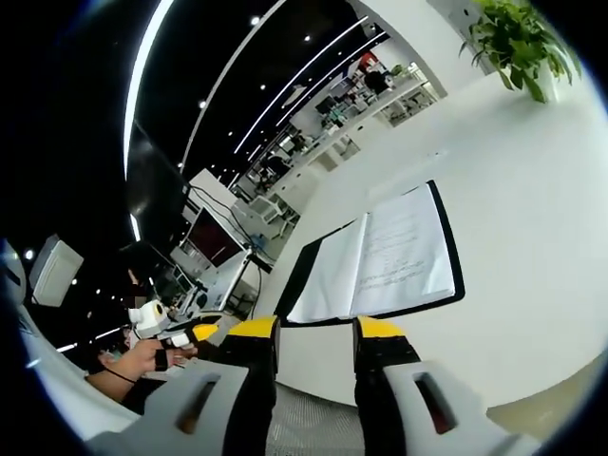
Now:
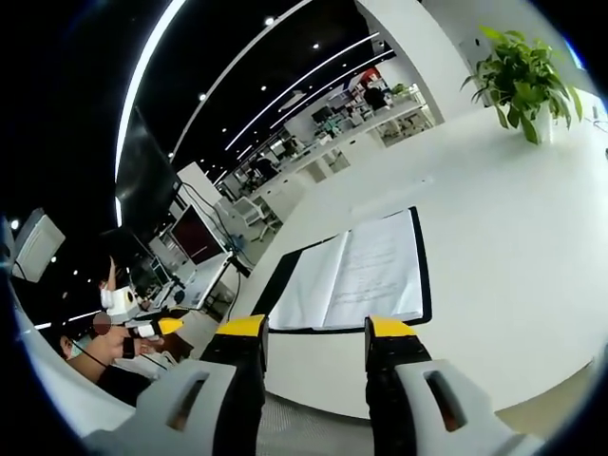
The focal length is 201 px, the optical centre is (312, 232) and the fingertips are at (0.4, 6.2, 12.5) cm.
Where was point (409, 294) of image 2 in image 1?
[439, 270]
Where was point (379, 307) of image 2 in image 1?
[408, 288]
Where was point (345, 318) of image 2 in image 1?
[373, 304]
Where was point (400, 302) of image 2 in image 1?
[430, 280]
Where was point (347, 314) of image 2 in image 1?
[374, 300]
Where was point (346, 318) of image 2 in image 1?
[374, 304]
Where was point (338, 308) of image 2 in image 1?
[365, 293]
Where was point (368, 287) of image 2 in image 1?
[394, 268]
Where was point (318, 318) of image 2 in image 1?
[344, 307]
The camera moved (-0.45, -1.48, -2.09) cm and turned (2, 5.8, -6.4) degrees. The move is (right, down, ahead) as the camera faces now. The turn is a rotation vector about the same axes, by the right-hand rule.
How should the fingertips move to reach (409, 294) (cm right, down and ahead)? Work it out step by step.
Match in image 1: (439, 270)
Lens distortion: too large to triangulate
Estimated depth: about 28.2 cm
Right of the camera: about 15.5 cm
Down from the camera: about 9.8 cm
From the fingertips = (right, down, depth) - fingertips = (15.5, 9.8, 28.2) - (0.4, 6.2, 12.5) = (15.1, 3.6, 15.7) cm
Between the fingers? no
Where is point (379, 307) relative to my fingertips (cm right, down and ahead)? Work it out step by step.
Match in image 1: (408, 288)
Lens distortion: too large to triangulate
Estimated depth: about 30.3 cm
Right of the camera: about 11.1 cm
Down from the camera: about 12.4 cm
From the fingertips = (right, down, depth) - fingertips = (11.1, 12.4, 30.3) - (0.4, 6.2, 12.5) = (10.7, 6.2, 17.8) cm
Between the fingers? no
